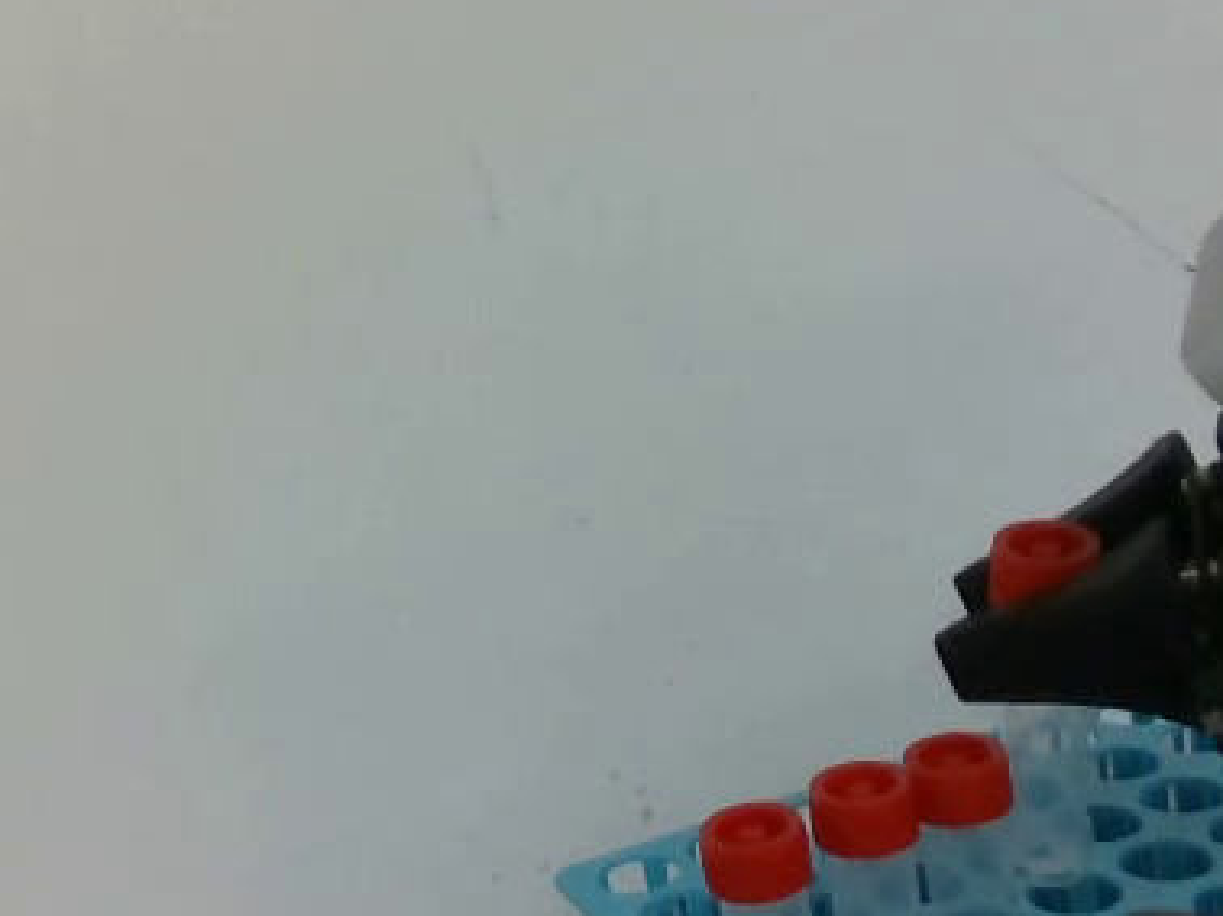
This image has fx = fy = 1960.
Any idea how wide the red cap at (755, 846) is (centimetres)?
about 2.8 cm
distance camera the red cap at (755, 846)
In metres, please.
about 0.502 m
